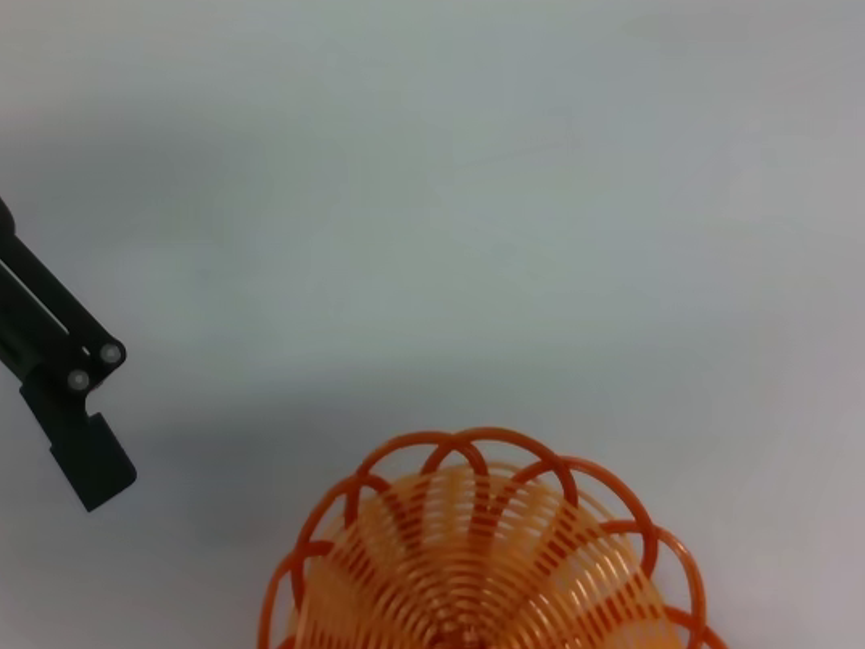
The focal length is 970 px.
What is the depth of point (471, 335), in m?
0.351
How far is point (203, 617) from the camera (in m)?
0.294
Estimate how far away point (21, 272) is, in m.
0.180
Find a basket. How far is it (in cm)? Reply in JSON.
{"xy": [479, 559], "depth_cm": 29.0}
